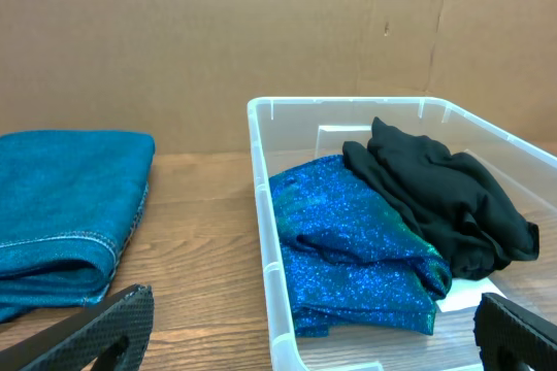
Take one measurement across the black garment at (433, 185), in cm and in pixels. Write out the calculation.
Actual span ≈ 22.2 cm
Endpoints: (372, 123), (509, 262)
Span in the image = √((509 − 372)² + (262 − 123)²) = 195 px
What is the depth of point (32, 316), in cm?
28.1
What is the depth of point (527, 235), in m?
0.311
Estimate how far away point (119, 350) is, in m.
0.082
